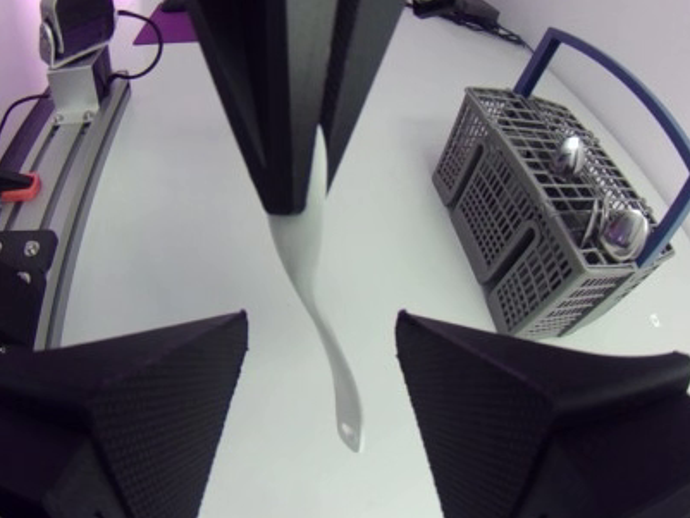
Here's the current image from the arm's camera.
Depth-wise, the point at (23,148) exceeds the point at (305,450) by 99.5 centimeters.
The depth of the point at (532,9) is 78.7 centimeters.
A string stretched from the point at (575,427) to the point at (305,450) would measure 23.0 centimeters.
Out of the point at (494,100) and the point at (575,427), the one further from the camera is the point at (494,100).
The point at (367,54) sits 7.9 centimeters from the camera.
